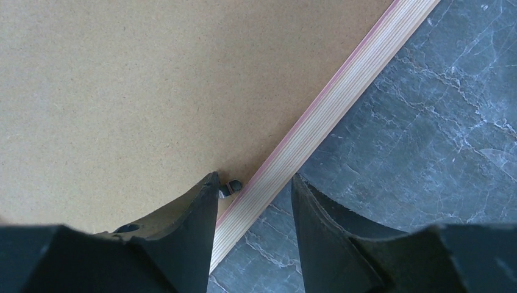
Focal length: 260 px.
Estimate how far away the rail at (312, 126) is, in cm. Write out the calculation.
Real span: about 1.8 cm
Edge pixels: (301, 116), (325, 137)
Apparent span = sqrt((325 - 301)^2 + (137 - 116)^2) = 32 px
Distance = focal length * real span / apparent span = 260 * 1.8 / 32 = 14.6 cm
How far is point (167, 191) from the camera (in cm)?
16.5
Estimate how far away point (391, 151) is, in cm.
16.0
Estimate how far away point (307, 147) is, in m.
0.153
